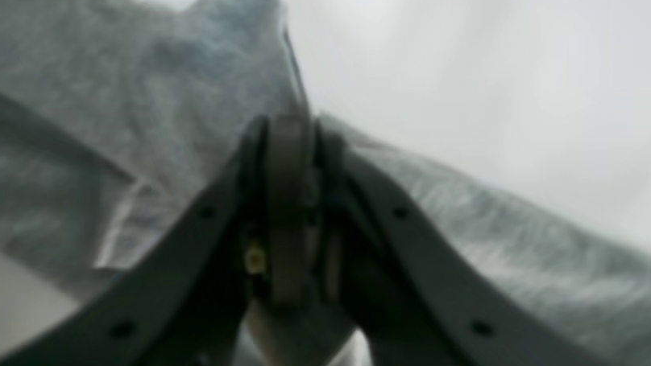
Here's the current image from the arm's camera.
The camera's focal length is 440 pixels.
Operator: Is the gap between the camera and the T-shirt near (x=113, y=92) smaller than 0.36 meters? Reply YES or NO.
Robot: YES.
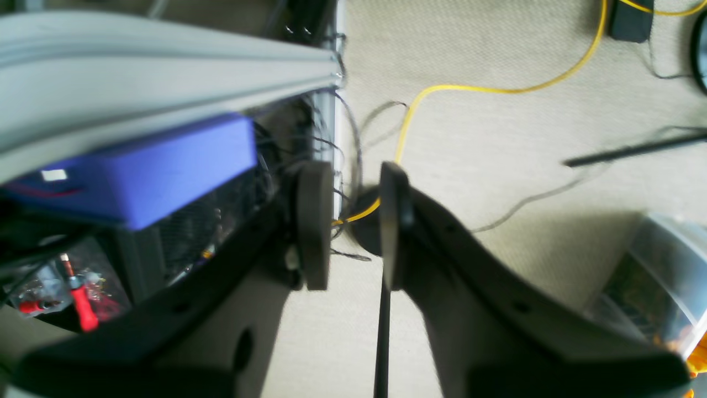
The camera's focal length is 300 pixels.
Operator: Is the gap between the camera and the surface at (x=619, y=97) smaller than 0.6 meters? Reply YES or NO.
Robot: YES.
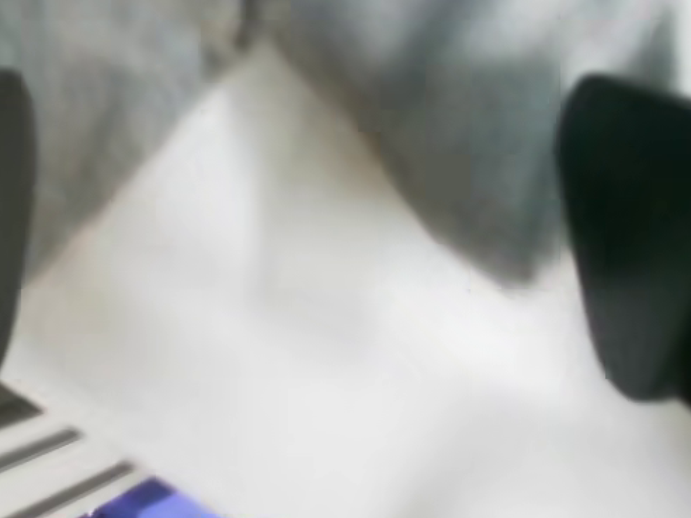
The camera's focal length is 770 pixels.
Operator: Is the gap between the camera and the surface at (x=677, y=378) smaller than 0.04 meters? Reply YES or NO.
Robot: NO.
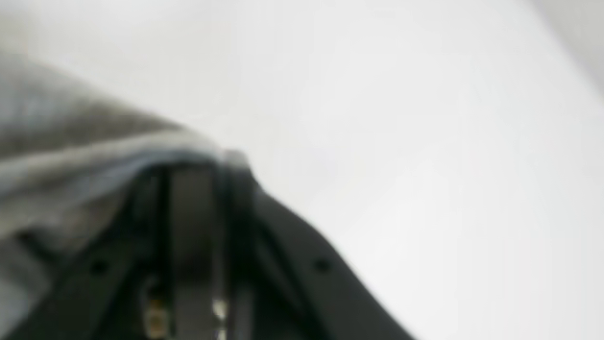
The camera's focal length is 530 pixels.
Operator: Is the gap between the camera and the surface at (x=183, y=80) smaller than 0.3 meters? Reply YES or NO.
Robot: YES.
